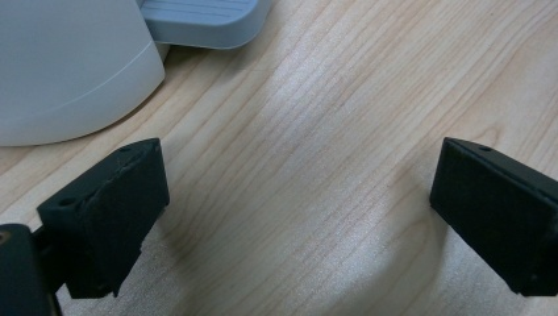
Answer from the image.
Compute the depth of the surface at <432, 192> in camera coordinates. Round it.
The surface at <432, 192> sits about 10 centimetres away.
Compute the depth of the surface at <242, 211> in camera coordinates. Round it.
The surface at <242, 211> sits about 10 centimetres away.
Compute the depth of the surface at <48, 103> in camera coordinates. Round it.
The surface at <48, 103> sits about 8 centimetres away.
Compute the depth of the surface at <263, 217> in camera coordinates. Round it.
The surface at <263, 217> sits about 10 centimetres away.
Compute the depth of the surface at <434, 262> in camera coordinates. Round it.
The surface at <434, 262> sits about 9 centimetres away.
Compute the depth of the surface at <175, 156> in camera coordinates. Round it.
The surface at <175, 156> sits about 10 centimetres away.
